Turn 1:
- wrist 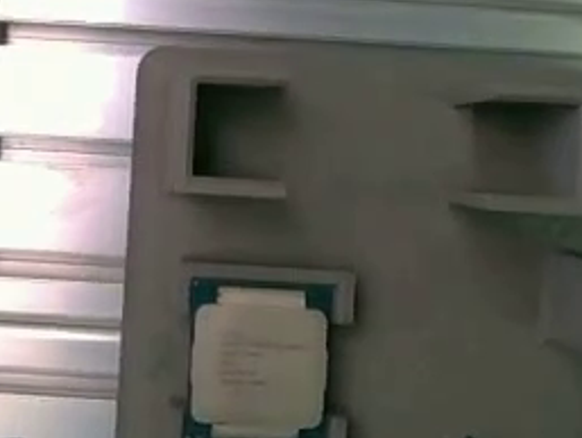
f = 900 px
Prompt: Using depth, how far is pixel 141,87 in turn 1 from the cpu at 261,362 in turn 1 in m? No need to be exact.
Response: 0.10 meters

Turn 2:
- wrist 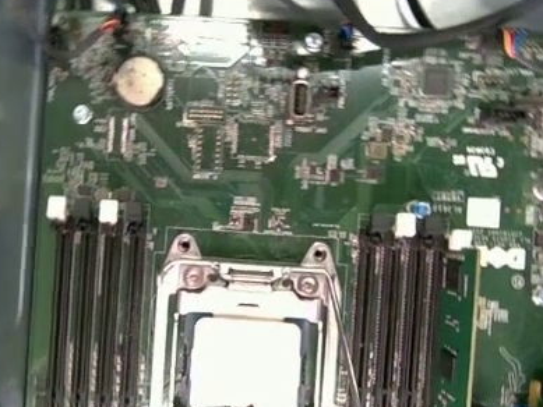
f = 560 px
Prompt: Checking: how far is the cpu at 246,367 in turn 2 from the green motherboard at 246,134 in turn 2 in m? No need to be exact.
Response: 0.09 meters

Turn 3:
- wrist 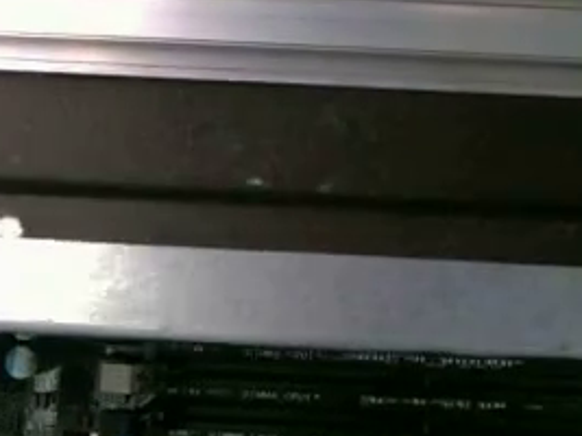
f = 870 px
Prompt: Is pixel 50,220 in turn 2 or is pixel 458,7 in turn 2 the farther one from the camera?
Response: Pixel 458,7 in turn 2

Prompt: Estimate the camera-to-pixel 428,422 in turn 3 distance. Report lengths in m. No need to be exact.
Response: 0.21 meters

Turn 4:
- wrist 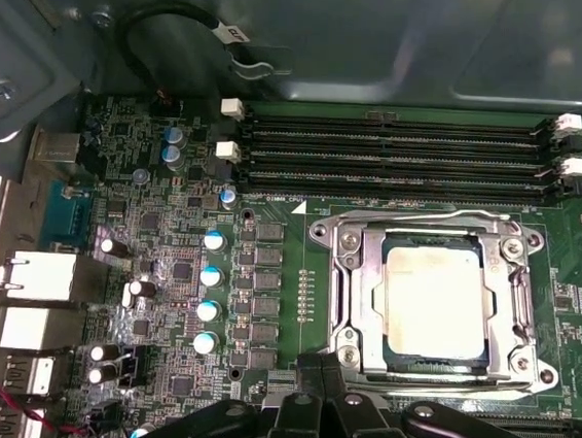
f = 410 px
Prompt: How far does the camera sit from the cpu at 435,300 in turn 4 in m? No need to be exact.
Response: 0.16 meters

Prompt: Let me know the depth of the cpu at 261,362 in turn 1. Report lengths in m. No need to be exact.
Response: 0.30 meters

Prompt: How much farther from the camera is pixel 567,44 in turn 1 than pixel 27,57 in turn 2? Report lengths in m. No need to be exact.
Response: 0.12 meters

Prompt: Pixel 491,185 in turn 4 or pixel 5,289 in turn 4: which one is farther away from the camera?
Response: Pixel 491,185 in turn 4

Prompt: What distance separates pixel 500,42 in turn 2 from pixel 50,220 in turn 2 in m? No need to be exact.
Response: 0.20 meters

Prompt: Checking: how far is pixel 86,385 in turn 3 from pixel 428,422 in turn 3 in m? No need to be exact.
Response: 0.08 meters

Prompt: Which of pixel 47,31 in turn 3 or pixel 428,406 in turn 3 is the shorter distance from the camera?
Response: Pixel 428,406 in turn 3

